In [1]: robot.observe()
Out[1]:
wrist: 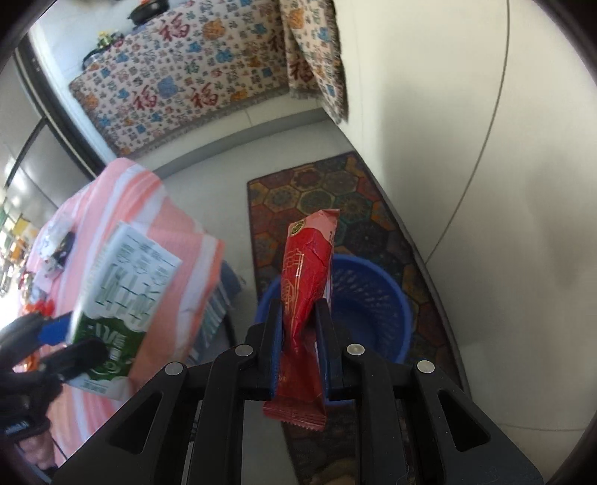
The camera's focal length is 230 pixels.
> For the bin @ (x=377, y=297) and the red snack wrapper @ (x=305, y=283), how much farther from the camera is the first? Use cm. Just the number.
31.7
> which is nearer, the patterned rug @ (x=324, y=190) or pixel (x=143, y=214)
pixel (x=143, y=214)
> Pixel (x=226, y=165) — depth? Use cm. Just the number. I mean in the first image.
102.8
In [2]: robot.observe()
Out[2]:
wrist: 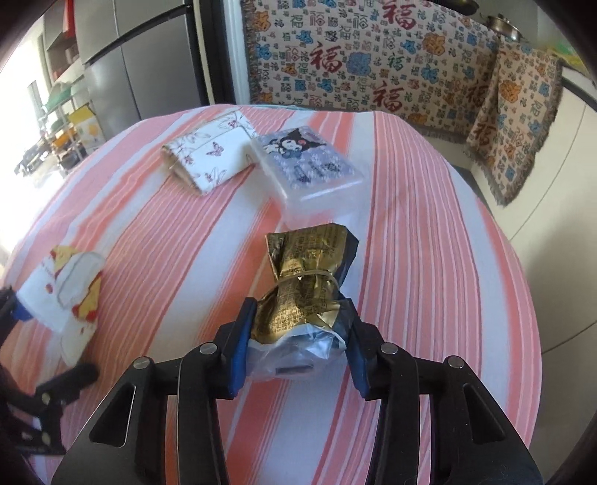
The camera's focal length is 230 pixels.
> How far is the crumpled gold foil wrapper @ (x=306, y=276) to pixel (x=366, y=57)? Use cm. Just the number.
86.1
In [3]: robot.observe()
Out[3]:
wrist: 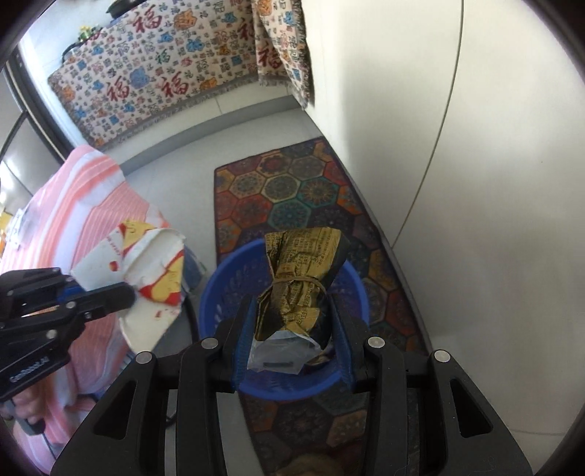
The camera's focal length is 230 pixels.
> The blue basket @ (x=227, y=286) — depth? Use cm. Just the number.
38.1
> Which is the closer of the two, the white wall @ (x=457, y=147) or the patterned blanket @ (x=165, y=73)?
white wall
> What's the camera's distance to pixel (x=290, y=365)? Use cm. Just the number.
11.7
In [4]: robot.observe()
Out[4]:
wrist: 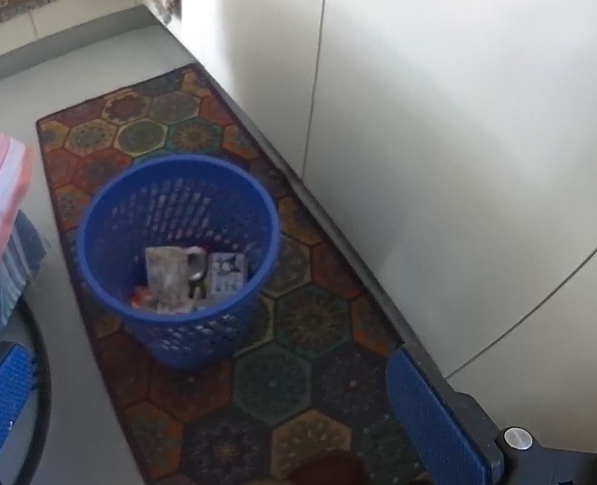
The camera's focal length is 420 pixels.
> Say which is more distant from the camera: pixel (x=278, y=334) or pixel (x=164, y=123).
pixel (x=164, y=123)
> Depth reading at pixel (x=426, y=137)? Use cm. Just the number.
44.2
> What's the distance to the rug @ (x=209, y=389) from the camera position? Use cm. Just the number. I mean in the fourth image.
63.9
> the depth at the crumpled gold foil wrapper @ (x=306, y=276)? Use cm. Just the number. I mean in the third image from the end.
10.3
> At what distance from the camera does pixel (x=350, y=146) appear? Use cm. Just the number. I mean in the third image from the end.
20.9
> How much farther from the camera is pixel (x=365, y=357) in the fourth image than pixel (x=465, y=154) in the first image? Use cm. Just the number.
44.0
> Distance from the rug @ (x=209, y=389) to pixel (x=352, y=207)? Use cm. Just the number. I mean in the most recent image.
36.1
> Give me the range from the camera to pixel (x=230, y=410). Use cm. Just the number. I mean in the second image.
8.7
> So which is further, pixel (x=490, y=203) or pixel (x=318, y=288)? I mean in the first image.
pixel (x=490, y=203)
